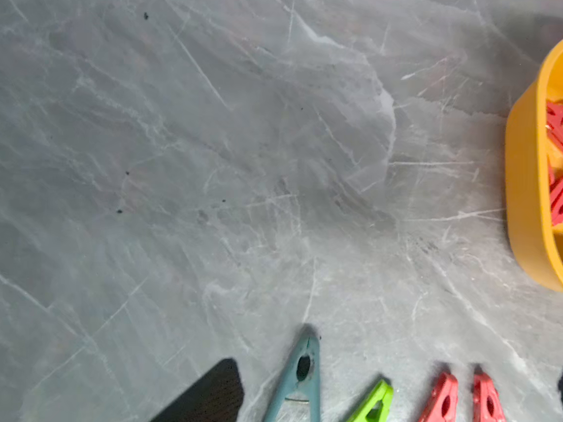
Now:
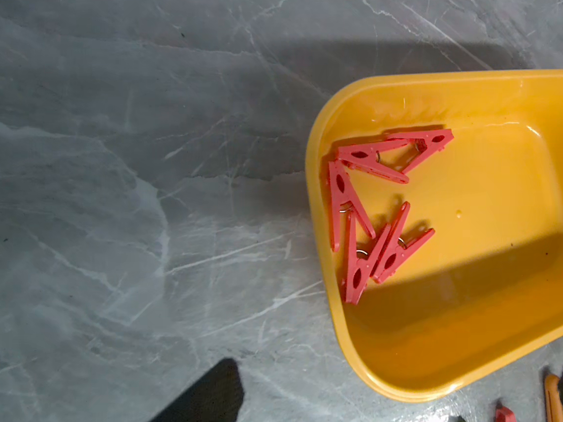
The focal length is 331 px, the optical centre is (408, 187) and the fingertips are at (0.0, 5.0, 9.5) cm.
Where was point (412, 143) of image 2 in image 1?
out of view
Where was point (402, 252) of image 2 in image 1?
out of view
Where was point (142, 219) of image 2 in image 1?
[380, 119]
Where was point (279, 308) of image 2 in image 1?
[461, 219]
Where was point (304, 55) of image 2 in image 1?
[513, 20]
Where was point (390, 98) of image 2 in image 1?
out of view
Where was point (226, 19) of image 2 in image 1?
out of view
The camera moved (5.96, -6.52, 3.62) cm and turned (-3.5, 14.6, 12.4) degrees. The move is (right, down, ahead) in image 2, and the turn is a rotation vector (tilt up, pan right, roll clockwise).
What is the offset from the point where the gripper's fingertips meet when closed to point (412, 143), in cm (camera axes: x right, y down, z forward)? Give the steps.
Match in image 1: out of view, so can't triangulate
Estimated depth ~ 25.1 cm
Right of the camera ~ 0.2 cm
Down from the camera ~ -3.2 cm
Offset = (right, down, depth) - fingertips = (0.2, -3.2, 25.1) - (0.0, 5.0, 9.5) = (0.2, -8.2, 15.6) cm
Would the fingertips close on that exact spot? no
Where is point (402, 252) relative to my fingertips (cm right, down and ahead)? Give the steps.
Match in image 1: out of view, so can't triangulate
Estimated depth ~ 22.7 cm
Right of the camera ~ -0.4 cm
Down from the camera ~ 4.2 cm
Offset = (right, down, depth) - fingertips = (-0.4, 4.2, 22.7) - (0.0, 5.0, 9.5) = (-0.4, -0.8, 13.2) cm
Would the fingertips close on that exact spot? no
